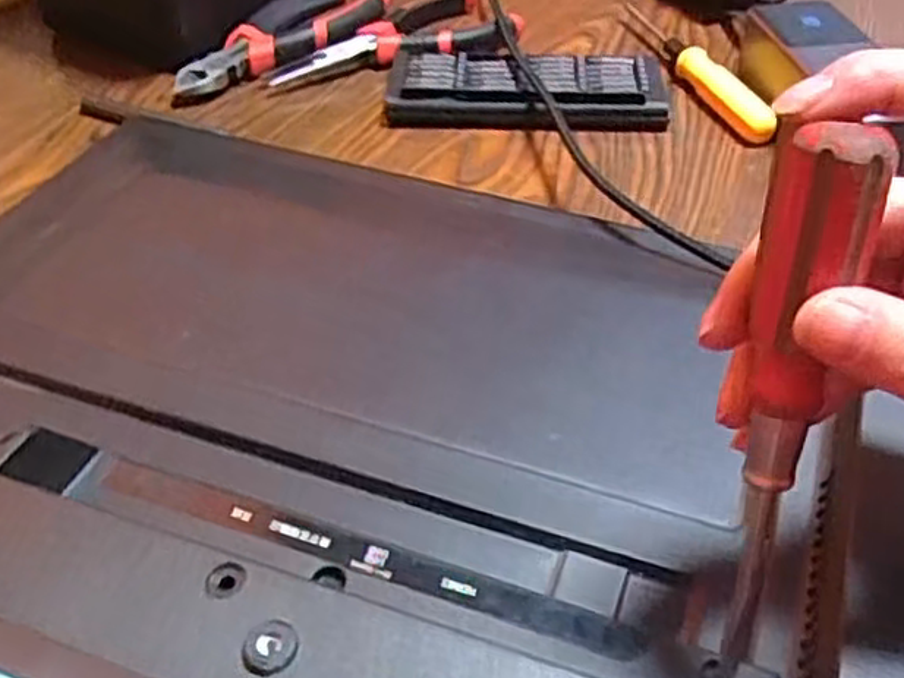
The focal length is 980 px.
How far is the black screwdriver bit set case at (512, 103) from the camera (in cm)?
56.4
